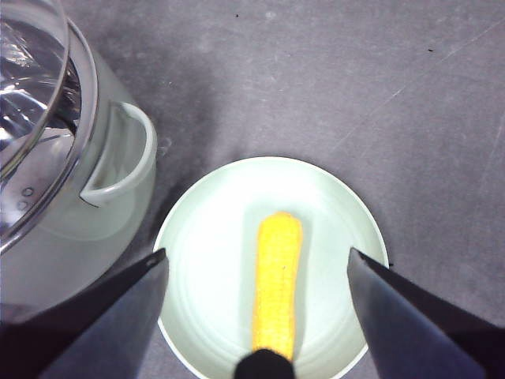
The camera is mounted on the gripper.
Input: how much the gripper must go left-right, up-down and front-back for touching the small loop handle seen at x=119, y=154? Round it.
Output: Left: 10 centimeters, up: 0 centimeters, forward: 13 centimeters
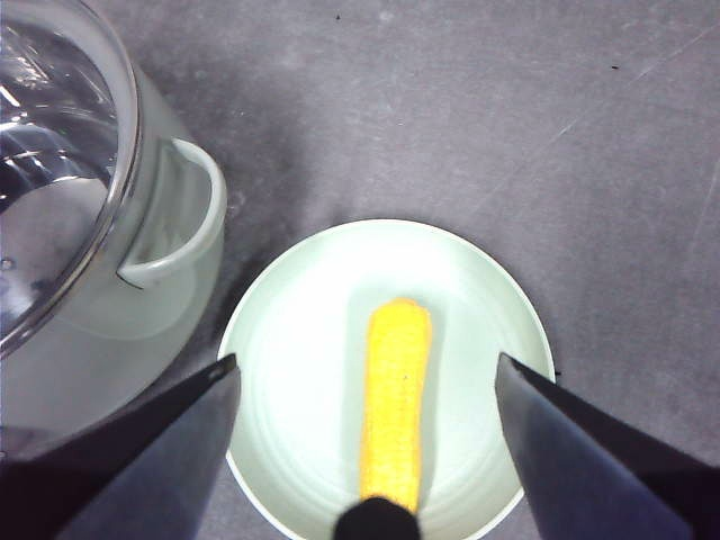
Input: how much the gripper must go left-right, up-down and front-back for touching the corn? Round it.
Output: Right: 1 centimeter, down: 10 centimeters, forward: 12 centimeters
